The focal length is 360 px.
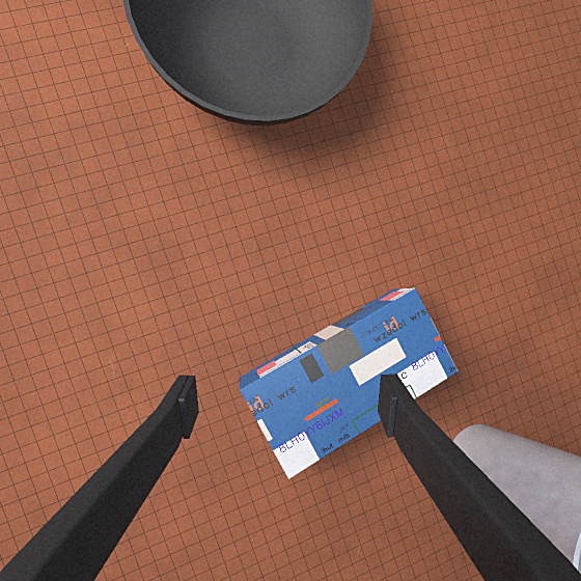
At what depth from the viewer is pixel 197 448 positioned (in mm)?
247

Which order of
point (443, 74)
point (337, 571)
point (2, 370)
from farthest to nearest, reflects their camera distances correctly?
point (443, 74)
point (337, 571)
point (2, 370)

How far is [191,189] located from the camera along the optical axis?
0.820 feet

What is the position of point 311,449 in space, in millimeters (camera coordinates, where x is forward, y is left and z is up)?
(224, -13, -99)

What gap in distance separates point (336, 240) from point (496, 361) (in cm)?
16.1

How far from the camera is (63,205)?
0.236 meters

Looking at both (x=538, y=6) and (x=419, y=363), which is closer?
(x=419, y=363)

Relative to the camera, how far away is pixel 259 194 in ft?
0.845

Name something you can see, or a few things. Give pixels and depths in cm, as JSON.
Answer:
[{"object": "cup", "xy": [532, 481], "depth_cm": 20.0}, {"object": "box", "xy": [343, 378], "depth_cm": 22.8}, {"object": "bowl", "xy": [253, 53], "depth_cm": 25.5}]

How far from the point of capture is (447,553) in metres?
0.275

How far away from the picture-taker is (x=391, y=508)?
0.268m

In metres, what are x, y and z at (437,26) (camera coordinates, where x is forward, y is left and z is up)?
(0.284, -0.116, 0.208)

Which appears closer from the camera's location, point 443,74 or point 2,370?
point 2,370

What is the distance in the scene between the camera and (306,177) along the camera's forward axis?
0.263 meters

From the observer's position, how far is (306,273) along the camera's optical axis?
0.859ft

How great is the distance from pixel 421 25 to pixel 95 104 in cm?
25.1

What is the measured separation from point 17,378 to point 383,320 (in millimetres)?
238

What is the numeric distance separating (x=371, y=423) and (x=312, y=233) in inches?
5.35
